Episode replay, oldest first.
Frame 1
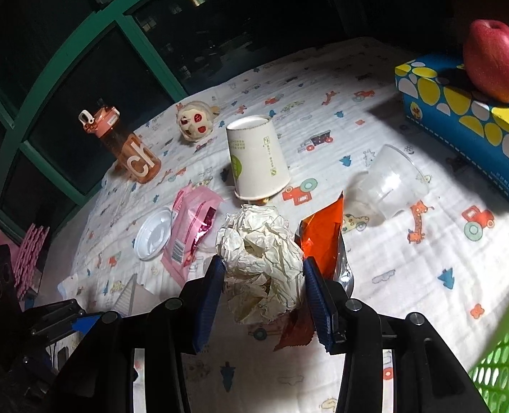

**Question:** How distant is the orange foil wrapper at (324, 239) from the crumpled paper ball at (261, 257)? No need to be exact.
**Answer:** Between the crumpled paper ball at (261, 257) and the orange foil wrapper at (324, 239), the distance is 5 centimetres.

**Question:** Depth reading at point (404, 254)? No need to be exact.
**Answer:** Point (404, 254) has a depth from the camera of 16 centimetres.

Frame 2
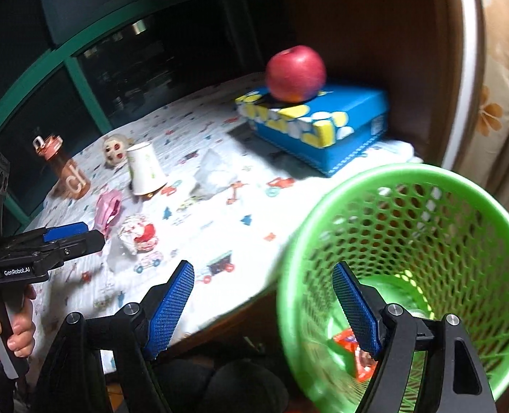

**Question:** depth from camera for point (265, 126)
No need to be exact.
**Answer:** Measured from the camera, point (265, 126) is 36 centimetres away.

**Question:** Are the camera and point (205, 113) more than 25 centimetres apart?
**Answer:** Yes.

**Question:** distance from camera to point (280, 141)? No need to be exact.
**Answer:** Point (280, 141) is at a depth of 35 centimetres.

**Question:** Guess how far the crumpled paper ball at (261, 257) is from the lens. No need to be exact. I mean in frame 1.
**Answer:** By my estimate, the crumpled paper ball at (261, 257) is 12 centimetres from the camera.

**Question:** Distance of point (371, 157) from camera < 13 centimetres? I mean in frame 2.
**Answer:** No.

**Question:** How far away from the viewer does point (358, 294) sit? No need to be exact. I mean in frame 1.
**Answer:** The distance between the camera and point (358, 294) comes out to 16 centimetres.

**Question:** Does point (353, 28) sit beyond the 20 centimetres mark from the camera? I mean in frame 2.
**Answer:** Yes.

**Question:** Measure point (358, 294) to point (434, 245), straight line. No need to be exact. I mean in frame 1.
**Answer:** As the crow flies, point (358, 294) to point (434, 245) is 8 centimetres.

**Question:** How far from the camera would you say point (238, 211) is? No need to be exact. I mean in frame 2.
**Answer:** The estimated depth of point (238, 211) from the camera is 30 centimetres.

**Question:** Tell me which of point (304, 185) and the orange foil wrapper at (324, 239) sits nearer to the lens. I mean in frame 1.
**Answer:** In the depth comparison of point (304, 185) and the orange foil wrapper at (324, 239), the closer one is the orange foil wrapper at (324, 239).

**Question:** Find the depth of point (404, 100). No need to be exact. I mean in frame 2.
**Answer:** From the lens, point (404, 100) is about 25 centimetres away.

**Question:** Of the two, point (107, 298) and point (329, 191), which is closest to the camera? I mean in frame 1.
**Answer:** Of point (107, 298) and point (329, 191), the lower depth value goes to point (329, 191).

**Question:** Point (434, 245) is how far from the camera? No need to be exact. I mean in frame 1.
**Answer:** The range from the camera to point (434, 245) is 15 centimetres.

